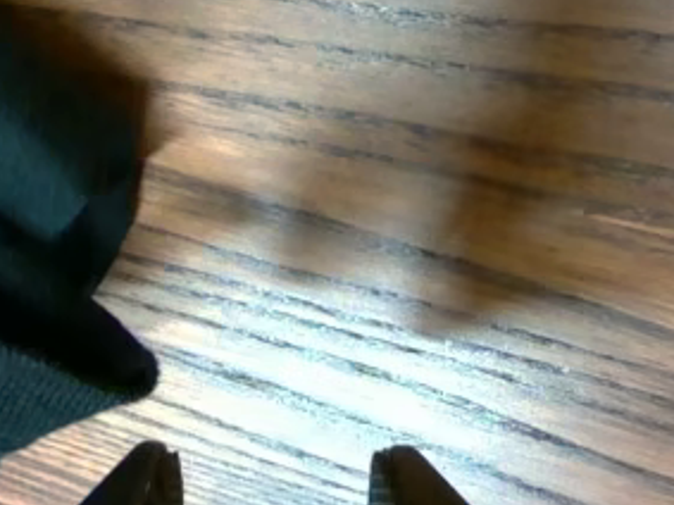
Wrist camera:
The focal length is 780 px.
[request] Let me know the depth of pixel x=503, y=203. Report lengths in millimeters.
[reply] 103
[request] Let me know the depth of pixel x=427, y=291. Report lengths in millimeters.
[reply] 111
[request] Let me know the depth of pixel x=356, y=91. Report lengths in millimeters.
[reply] 101
